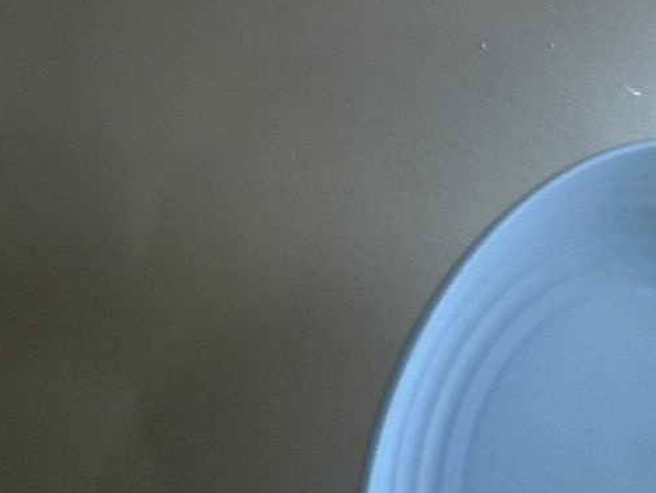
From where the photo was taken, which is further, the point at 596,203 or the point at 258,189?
the point at 258,189

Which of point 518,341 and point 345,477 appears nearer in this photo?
point 518,341

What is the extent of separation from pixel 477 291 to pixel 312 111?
0.328 ft

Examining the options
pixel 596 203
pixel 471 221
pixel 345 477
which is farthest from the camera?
pixel 471 221

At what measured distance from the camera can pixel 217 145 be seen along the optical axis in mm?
215

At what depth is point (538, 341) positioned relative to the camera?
18.4 cm

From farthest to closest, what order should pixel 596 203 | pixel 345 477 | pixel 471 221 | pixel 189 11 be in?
pixel 471 221
pixel 345 477
pixel 189 11
pixel 596 203

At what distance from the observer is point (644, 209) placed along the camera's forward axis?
181 millimetres

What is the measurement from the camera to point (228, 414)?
0.713 ft

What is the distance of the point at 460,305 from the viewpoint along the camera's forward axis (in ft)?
0.54

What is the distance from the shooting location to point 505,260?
0.17 metres

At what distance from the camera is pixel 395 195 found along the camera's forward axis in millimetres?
243

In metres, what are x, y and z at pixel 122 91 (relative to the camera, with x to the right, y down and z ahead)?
(-0.068, -0.052, 0.202)

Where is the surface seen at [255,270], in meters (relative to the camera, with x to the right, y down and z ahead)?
(-0.026, 0.009, 0.221)

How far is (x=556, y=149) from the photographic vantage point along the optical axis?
0.28 meters

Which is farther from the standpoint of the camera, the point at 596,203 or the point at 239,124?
the point at 239,124

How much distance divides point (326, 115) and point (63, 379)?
0.428ft

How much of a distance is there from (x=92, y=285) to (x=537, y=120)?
0.20 metres

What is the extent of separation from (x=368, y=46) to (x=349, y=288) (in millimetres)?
95

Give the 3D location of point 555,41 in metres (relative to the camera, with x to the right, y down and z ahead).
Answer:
(0.102, -0.092, 0.275)

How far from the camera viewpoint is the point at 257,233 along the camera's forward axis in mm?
221

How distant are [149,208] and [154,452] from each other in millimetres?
83

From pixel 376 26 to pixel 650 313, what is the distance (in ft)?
0.47
